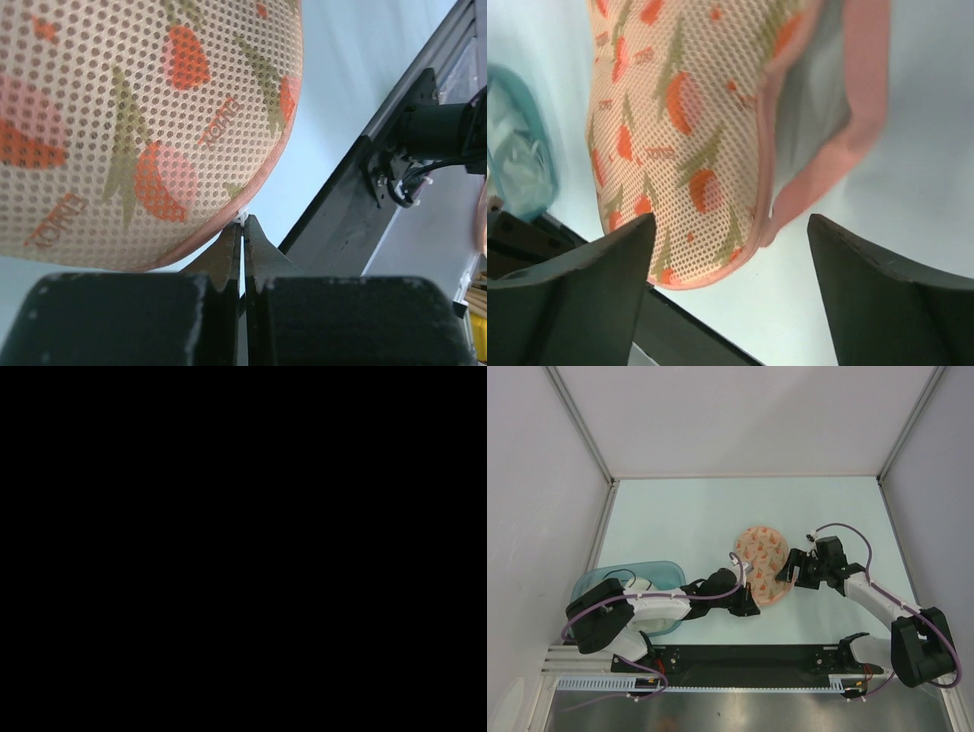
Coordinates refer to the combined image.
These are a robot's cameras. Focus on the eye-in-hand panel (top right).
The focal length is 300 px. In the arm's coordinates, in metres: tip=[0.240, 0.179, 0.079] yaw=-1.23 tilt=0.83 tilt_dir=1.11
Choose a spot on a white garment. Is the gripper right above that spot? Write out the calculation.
White garment: pixel (516, 156)
Where the gripper would land: (786, 181)
Gap right in the image ≈ -0.413 m
Gap up in the image ≈ -0.039 m (measured parallel to the ground, though from here the point appears above the landing spot)
Image right, in the arm's axes = (cos(yaw), sin(yaw)) = (cos(-1.23), sin(-1.23)) = (0.334, -0.942)
Image up, in the arm's axes = (-sin(yaw), cos(yaw)) = (0.942, 0.334)
Move = gap right × image right + gap up × image up = -0.413 × (0.334, -0.942) + (-0.039) × (0.942, 0.334) = (-0.175, 0.376) m
New position = tip + move = (0.240, 0.179) + (-0.175, 0.376) = (0.065, 0.555) m
Length of the move = √((-0.175)² + 0.376²) = 0.415 m
Lined up (within 0.02 m)? 0.415 ≥ 0.02, so no
